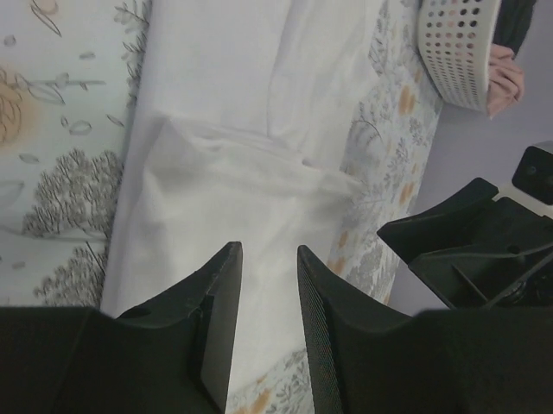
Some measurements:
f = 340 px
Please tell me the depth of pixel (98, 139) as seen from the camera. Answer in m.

roughly 0.142 m

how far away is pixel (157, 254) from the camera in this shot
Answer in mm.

roughly 174 mm

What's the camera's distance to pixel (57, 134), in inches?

roughly 5.1 in

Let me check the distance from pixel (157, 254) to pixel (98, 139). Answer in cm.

roughly 6.4 cm

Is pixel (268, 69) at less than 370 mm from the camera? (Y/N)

Y

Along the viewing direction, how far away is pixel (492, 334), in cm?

roughly 3.2 cm

